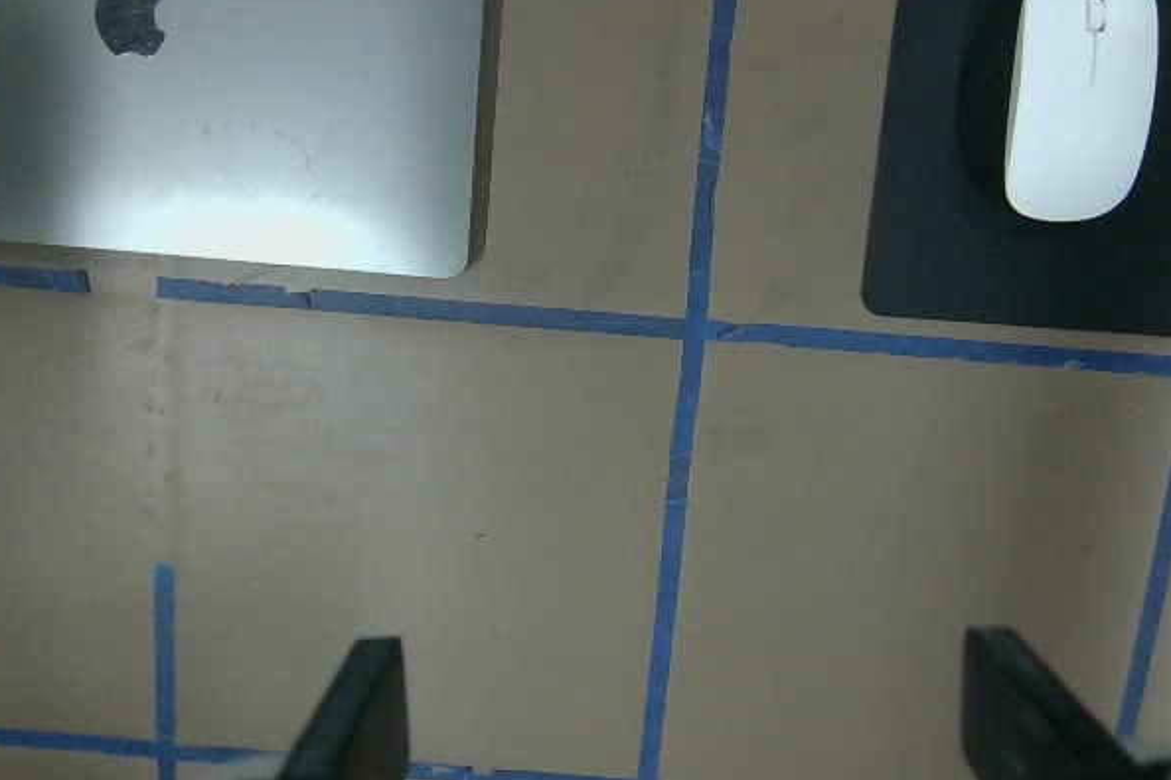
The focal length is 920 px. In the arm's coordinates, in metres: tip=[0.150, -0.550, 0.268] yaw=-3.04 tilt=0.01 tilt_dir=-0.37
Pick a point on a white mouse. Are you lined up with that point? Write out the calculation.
White mouse: at (1087, 56)
Spot straight below the gripper: (641, 384)
Gap right in the image ≈ 0.186 m
Gap up in the image ≈ 0.141 m
Image right, in the arm's axes = (cos(yaw), sin(yaw)) = (cos(-3.04), sin(-3.04)) = (-0.995, -0.101)
Image up, in the arm's axes = (-sin(yaw), cos(yaw)) = (0.101, -0.995)
Move = gap right × image right + gap up × image up = 0.186 × (-0.995, -0.101) + 0.141 × (0.101, -0.995) = (-0.171, -0.159) m
New position = tip + move = (0.150, -0.550) + (-0.171, -0.159) = (-0.021, -0.709) m
Length of the move = √((-0.171)² + (-0.159)²) = 0.233 m
Lined up (within 0.02 m)? 0.233 ≥ 0.02, so no
